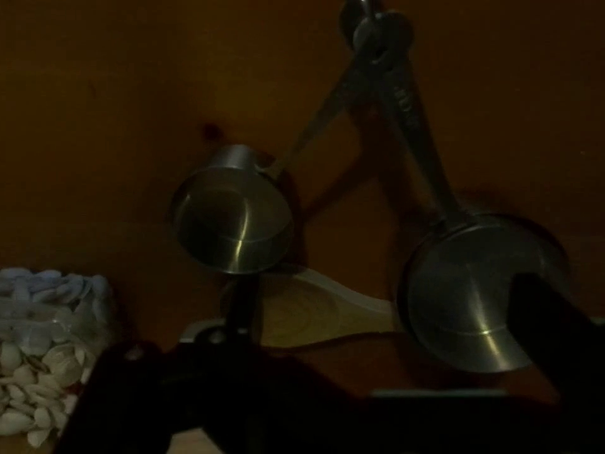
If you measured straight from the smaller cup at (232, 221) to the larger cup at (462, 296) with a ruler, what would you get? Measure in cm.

12.1 centimetres

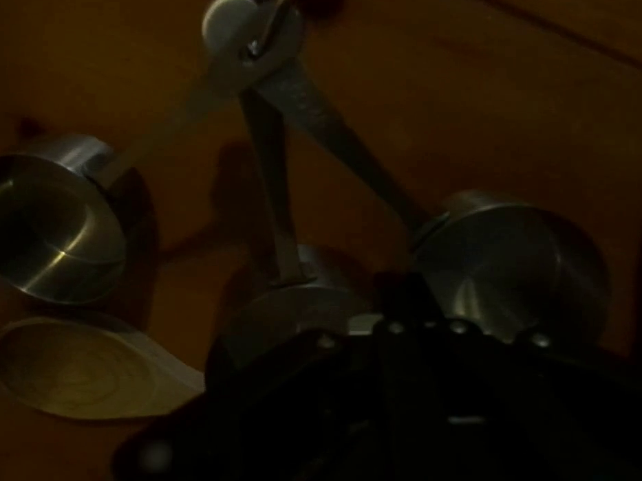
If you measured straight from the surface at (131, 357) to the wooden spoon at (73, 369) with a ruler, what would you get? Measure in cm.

2.9 centimetres

